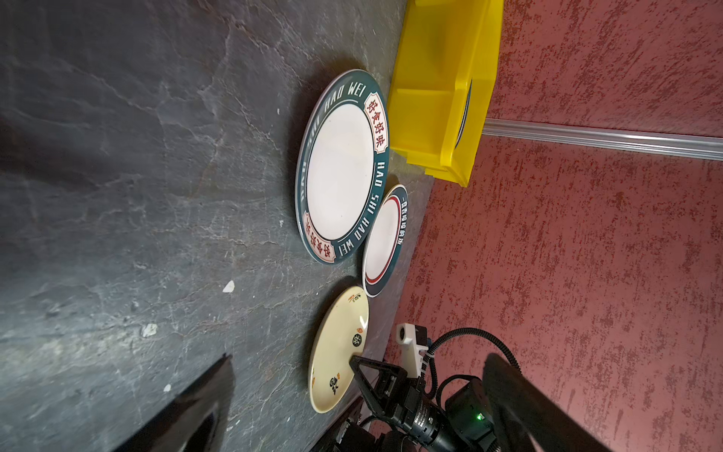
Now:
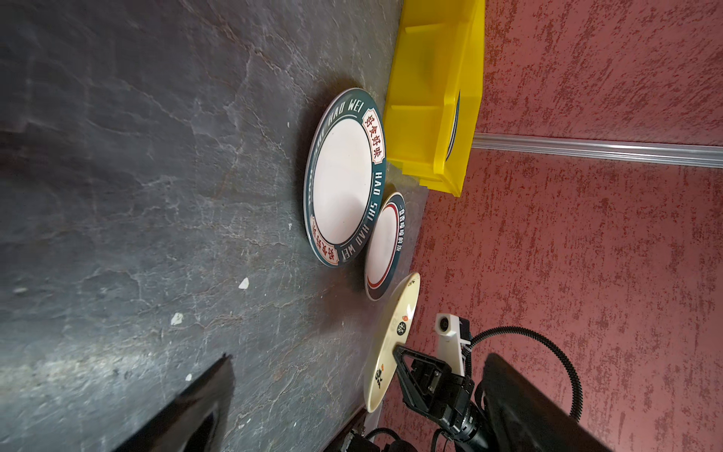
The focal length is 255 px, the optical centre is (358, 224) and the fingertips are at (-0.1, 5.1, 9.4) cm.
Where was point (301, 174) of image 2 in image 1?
[293, 167]
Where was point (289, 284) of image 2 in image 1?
[280, 283]
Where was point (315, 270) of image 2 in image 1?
[310, 267]
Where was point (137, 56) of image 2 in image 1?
[78, 29]
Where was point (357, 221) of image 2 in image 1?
[357, 215]
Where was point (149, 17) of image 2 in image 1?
out of view
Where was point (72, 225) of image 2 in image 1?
[5, 237]
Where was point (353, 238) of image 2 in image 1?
[352, 233]
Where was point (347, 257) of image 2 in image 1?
[344, 253]
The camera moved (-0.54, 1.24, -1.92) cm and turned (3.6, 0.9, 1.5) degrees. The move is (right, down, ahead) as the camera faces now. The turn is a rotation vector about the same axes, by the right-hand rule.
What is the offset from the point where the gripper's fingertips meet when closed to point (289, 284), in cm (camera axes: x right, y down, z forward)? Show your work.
Match in image 1: (280, 283)
Lens distortion: small
With the camera's turn undone = (280, 283) rotated by (-3.6, -0.9, -1.5) degrees = (276, 303)
Disparity in y = 303 - 284 = 19 px
Pixels from centre = 303 - 224 = 79 px
Depth = (focal length * move down - pixels from centre * move ahead) / disparity = (255 * 1.24 - 79 * (-1.92)) / 19 = (316.2 - (-151.68)) / 19 = 467.88 / 19 = 24.6 cm
Right of the camera: about -6.7 cm
Down from the camera: about 5.4 cm
Offset = (right, down, depth) - fingertips = (-6.7, 5.4, 24.6) - (-0.1, 5.1, 9.4) = (-6.6, 0.3, 15.2) cm
If I closed now, would that point be between the fingertips? no
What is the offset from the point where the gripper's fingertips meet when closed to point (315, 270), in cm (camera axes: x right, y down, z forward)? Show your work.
Match in image 1: (310, 267)
Lens distortion: small
With the camera's turn undone = (310, 267) rotated by (-3.6, -0.9, -1.5) degrees = (307, 285)
Disparity in y = 285 - 270 = 15 px
Pixels from centre = 285 - 224 = 61 px
Depth = (focal length * move down - pixels from centre * move ahead) / disparity = (255 * 1.24 - 61 * (-1.92)) / 15 = (316.2 - (-117.12)) / 15 = 433.32 / 15 = 28.9 cm
Right of the camera: about -4.9 cm
Down from the camera: about 4.8 cm
Offset = (right, down, depth) - fingertips = (-4.9, 4.8, 28.9) - (-0.1, 5.1, 9.4) = (-4.8, -0.3, 19.5) cm
If I closed now, would that point be between the fingertips? no
